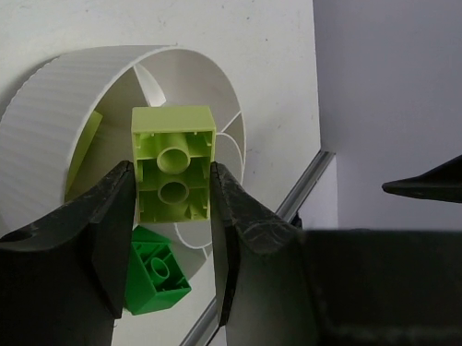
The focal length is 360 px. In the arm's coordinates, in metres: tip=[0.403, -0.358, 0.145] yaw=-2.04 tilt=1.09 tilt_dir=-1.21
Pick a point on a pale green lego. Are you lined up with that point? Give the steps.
Pale green lego: pixel (172, 137)
Where the gripper would land, going straight down: (172, 171)
Offset right in the image ≈ -0.005 m
Offset up in the image ≈ 0.015 m
Image right, in the arm's axes = (cos(yaw), sin(yaw)) = (cos(-2.04), sin(-2.04)) = (-0.452, -0.892)
Image up, in the arm's axes = (-sin(yaw), cos(yaw)) = (0.892, -0.452)
Move = offset right * image right + offset up * image up = -0.005 * (-0.452, -0.892) + 0.015 * (0.892, -0.452) = (0.016, -0.002) m
New position = tip + move = (0.403, -0.358) + (0.016, -0.002) = (0.419, -0.360) m
Length of the move = sqrt(0.016^2 + (-0.002)^2) = 0.016 m
Lined up (within 0.02 m)? 0.016 < 0.02, so yes
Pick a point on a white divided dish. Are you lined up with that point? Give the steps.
White divided dish: pixel (105, 67)
Where the gripper would land, going straight down: (172, 171)
Offset right in the image ≈ 0.003 m
Offset up in the image ≈ 0.042 m
Image right, in the arm's axes = (cos(yaw), sin(yaw)) = (cos(-2.04), sin(-2.04)) = (-0.452, -0.892)
Image up, in the arm's axes = (-sin(yaw), cos(yaw)) = (0.892, -0.452)
Move = offset right * image right + offset up * image up = 0.003 * (-0.452, -0.892) + 0.042 * (0.892, -0.452) = (0.036, -0.022) m
New position = tip + move = (0.403, -0.358) + (0.036, -0.022) = (0.439, -0.380) m
Length of the move = sqrt(0.036^2 + (-0.022)^2) = 0.042 m
Lined up (within 0.02 m)? 0.042 >= 0.02, so no
